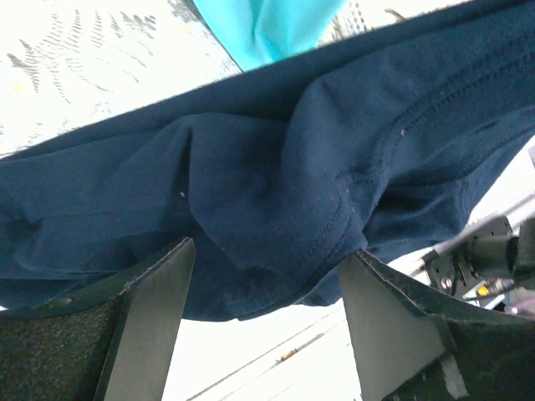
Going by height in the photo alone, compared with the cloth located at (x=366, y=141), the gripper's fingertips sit lower.
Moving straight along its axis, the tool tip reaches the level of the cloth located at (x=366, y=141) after 29 mm.
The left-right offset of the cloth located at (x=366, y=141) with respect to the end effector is 46 mm right.
